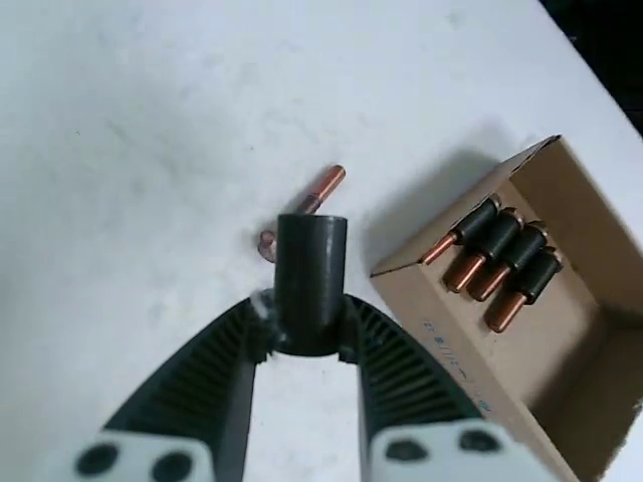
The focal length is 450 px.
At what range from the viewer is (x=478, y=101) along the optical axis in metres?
0.320

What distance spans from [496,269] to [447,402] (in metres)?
0.203

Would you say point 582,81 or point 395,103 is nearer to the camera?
point 395,103

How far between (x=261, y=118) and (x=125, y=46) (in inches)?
3.21

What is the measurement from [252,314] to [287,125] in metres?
0.172

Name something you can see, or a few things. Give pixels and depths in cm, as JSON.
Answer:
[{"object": "black sleeve", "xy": [308, 270], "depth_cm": 12.1}, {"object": "copper bolt", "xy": [308, 201], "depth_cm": 25.4}, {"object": "box", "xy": [442, 300], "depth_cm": 21.7}]

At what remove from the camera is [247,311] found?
12.2 centimetres

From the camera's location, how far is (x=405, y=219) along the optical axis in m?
0.279

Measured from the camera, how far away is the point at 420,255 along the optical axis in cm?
22.6

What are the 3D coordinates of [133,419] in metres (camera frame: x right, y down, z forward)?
(-0.036, 0.033, 0.083)

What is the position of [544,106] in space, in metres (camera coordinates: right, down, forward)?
(0.159, -0.101, 0.340)

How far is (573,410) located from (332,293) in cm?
22.6

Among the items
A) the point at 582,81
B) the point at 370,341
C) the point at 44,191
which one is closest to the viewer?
the point at 370,341

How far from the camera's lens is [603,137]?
13.93 inches

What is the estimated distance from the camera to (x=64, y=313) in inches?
8.15

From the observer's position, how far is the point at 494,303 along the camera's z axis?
11.09 inches

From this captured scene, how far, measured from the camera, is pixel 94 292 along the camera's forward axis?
21.3 centimetres

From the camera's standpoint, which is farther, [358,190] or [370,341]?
[358,190]
